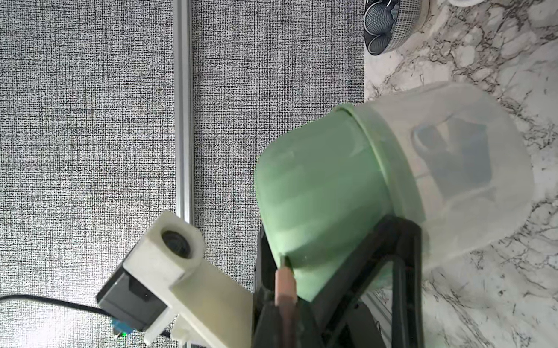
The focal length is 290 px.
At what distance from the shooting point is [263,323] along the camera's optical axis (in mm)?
85

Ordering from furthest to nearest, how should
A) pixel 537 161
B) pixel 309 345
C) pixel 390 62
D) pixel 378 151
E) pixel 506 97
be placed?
pixel 390 62, pixel 506 97, pixel 537 161, pixel 378 151, pixel 309 345

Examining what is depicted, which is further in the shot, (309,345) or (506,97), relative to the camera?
(506,97)

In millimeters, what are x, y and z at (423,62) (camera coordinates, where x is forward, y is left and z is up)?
(402, -209, 151)

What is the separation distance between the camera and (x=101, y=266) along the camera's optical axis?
2.122ft

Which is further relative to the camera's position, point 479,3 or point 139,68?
point 139,68

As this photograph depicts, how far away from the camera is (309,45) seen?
0.664 metres

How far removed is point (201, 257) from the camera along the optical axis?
0.157 m

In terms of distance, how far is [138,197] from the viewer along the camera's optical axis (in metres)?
0.643

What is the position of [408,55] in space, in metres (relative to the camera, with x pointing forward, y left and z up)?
(0.442, -0.206, 0.178)

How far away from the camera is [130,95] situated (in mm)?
627

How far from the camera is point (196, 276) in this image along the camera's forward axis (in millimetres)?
160

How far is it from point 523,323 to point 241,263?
1.725ft

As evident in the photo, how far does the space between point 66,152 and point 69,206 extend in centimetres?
10.9

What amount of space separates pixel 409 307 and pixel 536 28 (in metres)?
0.273

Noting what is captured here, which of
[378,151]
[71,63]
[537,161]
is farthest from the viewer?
[71,63]

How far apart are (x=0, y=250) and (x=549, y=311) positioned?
2.955 feet

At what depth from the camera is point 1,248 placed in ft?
2.055

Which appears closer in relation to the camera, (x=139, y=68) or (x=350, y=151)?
(x=350, y=151)

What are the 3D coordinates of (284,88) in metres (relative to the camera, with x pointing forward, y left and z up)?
(0.664, -0.014, 0.189)

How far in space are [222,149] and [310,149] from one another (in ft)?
1.811

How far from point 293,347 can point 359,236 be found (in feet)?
0.162

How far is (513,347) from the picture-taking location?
0.274 metres
